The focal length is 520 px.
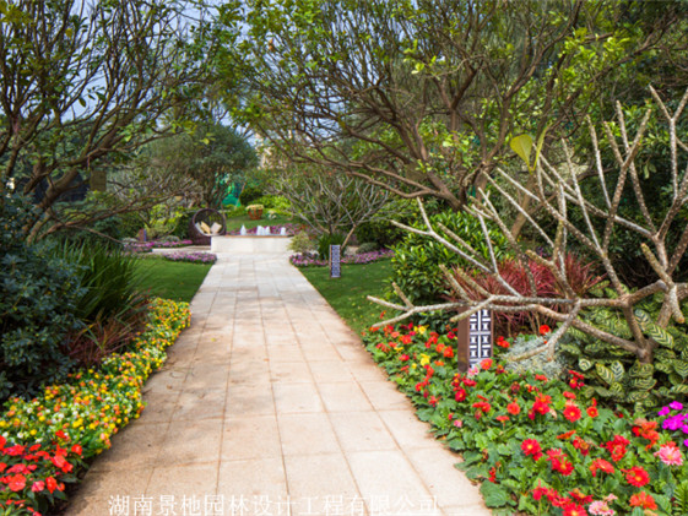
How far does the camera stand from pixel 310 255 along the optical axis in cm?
1660

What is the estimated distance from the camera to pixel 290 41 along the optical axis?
7.28 m

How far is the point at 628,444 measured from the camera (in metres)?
3.02

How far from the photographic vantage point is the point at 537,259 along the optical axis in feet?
8.70

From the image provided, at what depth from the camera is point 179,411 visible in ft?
13.8

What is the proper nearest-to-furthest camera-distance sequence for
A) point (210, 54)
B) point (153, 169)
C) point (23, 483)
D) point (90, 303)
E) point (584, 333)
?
1. point (23, 483)
2. point (584, 333)
3. point (90, 303)
4. point (210, 54)
5. point (153, 169)

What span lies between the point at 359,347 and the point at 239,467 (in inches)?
118

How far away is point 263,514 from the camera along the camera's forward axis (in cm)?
278

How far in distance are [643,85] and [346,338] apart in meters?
4.54

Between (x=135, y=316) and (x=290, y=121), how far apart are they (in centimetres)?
390

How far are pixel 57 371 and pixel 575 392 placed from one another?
397 centimetres

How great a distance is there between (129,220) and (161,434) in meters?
15.0

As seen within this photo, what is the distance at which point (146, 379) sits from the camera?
4.98 meters

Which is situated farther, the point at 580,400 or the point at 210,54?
the point at 210,54

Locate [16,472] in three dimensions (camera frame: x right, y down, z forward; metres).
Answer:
(-1.60, 1.05, 2.62)

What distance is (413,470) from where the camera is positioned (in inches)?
126

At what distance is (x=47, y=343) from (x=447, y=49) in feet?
19.9

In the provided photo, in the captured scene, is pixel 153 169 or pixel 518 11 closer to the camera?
pixel 518 11

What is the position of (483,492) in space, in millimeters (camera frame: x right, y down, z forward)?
(789, 1320, 2880)

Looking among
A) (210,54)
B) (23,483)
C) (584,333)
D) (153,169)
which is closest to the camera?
(23,483)

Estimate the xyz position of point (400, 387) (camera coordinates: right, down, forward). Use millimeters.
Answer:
(516, 1183, 4684)

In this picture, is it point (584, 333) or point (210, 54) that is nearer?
point (584, 333)

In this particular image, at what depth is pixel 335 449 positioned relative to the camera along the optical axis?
3.50 meters
